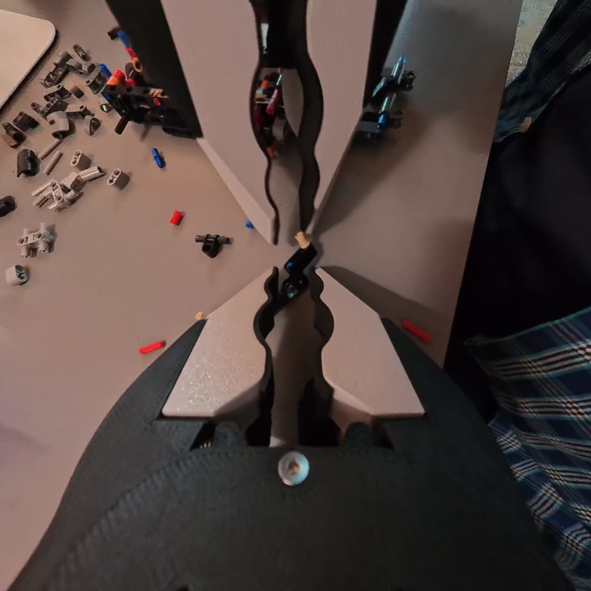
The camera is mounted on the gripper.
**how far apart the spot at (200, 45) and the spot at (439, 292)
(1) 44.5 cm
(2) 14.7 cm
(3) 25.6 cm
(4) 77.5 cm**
(2)

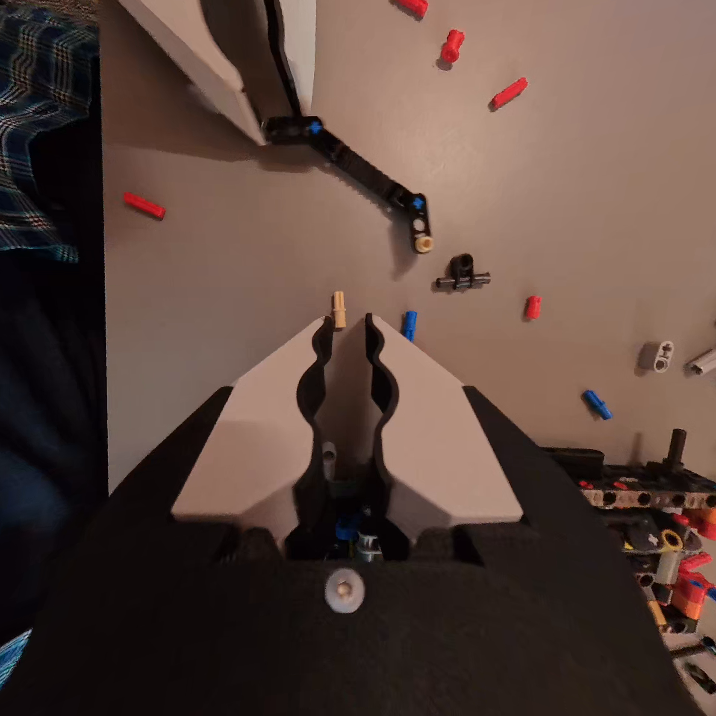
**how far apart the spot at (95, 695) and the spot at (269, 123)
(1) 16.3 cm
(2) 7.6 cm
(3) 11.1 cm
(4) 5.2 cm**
(1)

